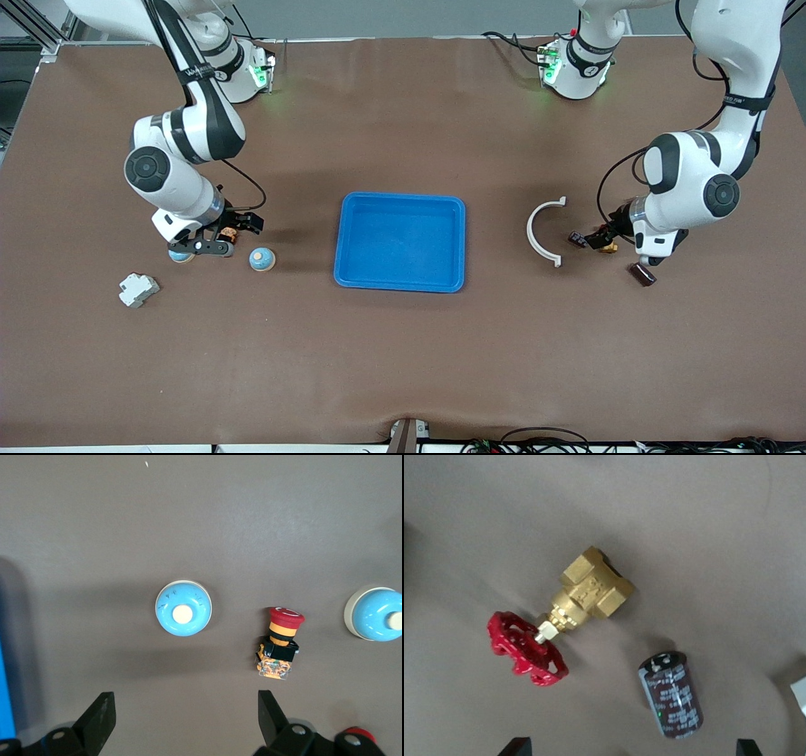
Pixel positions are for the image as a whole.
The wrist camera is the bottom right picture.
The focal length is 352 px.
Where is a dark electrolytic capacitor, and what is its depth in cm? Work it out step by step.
Pixel: (670, 694)
Edges: (659, 653), (682, 737)
Size in pixels = sqrt((682 - 659)^2 + (737 - 653)^2) = 87 px
Real size ≈ 5.3 cm
Depth = focal length * real size / size in pixels = 352 * 5.3 / 87 = 21.4 cm
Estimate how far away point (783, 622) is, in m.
0.21
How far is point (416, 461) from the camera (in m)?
0.19
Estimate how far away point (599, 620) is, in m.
0.22
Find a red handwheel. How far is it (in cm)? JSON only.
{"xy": [524, 646], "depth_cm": 18.6}
